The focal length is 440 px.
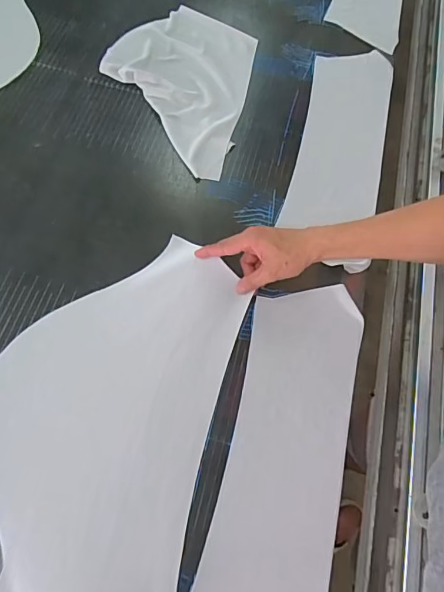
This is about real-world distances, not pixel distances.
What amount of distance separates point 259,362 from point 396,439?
197mm

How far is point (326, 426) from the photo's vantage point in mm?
598

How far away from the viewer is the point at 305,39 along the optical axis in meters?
0.815

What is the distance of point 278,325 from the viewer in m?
0.631

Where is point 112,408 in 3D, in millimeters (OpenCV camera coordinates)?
(-136, 136, 566)

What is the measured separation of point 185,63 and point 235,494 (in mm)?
695

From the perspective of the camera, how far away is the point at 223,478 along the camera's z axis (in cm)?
57.2

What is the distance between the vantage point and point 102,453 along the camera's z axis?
0.551 meters

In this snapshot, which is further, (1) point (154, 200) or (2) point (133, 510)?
(1) point (154, 200)

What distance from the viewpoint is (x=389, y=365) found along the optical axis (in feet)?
2.075

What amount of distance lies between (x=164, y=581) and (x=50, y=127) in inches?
25.53

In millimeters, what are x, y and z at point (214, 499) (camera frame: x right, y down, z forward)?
(-10, 239, 562)

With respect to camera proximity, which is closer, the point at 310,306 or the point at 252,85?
the point at 310,306

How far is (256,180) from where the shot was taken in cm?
70.1

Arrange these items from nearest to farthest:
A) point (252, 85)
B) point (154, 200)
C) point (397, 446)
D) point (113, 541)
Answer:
point (113, 541), point (397, 446), point (154, 200), point (252, 85)

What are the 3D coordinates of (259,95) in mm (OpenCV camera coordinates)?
(66, -361, 758)

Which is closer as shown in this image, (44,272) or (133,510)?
(133,510)

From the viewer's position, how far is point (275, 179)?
704mm

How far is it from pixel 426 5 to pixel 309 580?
1046 mm

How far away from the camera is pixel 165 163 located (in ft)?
2.283

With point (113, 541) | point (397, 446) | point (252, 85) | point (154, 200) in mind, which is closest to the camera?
point (113, 541)

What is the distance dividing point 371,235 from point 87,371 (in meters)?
0.385

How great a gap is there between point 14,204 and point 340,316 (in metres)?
0.510
